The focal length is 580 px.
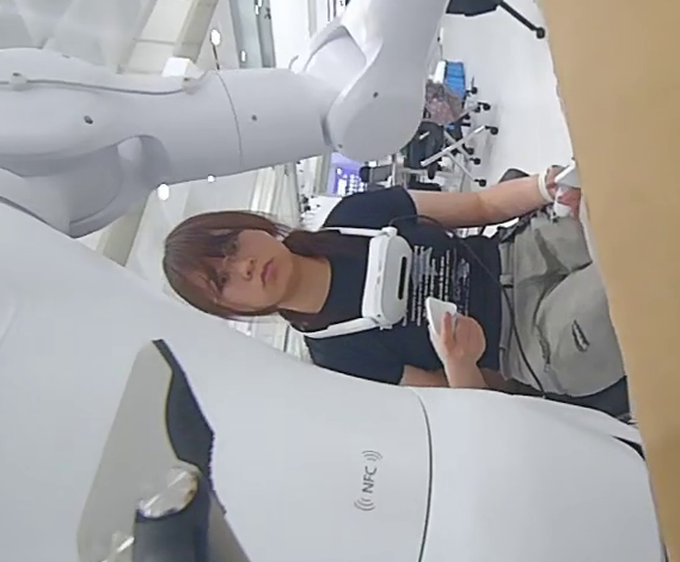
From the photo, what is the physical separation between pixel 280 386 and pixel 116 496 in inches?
11.54

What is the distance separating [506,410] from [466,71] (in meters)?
4.190

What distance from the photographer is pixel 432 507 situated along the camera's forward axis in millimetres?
349

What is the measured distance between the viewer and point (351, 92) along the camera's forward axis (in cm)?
53.4

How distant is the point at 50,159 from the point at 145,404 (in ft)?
1.367

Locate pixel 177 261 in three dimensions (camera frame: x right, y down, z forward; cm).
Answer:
(-27.1, -3.0, 104.6)

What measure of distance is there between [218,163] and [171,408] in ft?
1.530

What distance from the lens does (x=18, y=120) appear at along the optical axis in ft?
1.508

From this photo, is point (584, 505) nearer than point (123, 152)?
Yes

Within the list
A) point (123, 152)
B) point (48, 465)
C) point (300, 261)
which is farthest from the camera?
point (300, 261)

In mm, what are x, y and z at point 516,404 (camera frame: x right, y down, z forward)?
(129, 94, 414)

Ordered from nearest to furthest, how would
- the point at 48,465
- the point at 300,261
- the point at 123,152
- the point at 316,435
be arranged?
1. the point at 48,465
2. the point at 316,435
3. the point at 123,152
4. the point at 300,261

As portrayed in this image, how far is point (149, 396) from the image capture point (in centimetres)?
10.8

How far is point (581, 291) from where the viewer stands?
2.812 feet

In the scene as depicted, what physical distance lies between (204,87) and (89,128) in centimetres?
10.1

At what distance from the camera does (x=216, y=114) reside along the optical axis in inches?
20.78

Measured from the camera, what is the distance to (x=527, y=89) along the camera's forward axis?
120.24 inches

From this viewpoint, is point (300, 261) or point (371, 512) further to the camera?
point (300, 261)

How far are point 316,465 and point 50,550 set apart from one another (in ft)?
0.444

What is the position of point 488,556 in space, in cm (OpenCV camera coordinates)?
(8.8, 17.3, 33.7)

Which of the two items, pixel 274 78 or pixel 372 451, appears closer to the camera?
pixel 372 451

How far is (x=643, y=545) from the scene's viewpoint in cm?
34.3

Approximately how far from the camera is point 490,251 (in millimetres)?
1044
